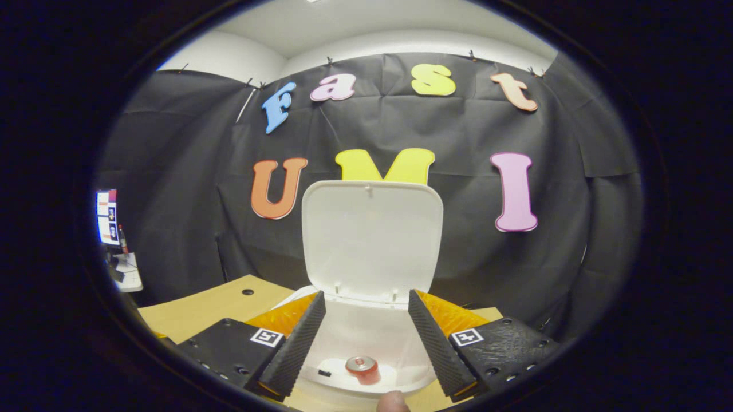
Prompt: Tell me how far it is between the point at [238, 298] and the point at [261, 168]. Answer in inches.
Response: 27.4

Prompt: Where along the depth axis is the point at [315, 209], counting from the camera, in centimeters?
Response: 25.8

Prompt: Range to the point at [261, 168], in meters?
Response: 0.765

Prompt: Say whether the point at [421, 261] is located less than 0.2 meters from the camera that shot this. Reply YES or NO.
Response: NO

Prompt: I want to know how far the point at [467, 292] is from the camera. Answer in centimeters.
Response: 53.5

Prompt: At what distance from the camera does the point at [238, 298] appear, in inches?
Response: 21.3

